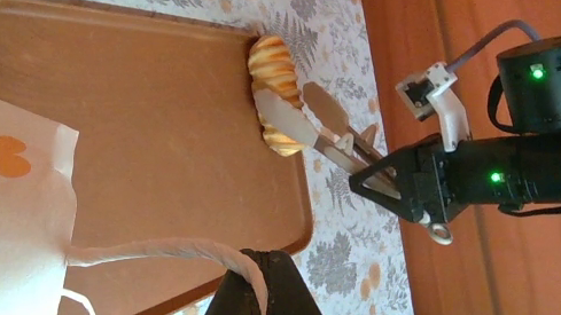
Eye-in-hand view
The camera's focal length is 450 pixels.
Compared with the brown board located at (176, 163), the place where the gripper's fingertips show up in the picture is lower.
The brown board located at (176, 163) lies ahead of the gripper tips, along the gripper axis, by 29.6 centimetres.
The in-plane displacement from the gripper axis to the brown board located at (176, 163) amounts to 7.8 centimetres left and 16.0 centimetres down.
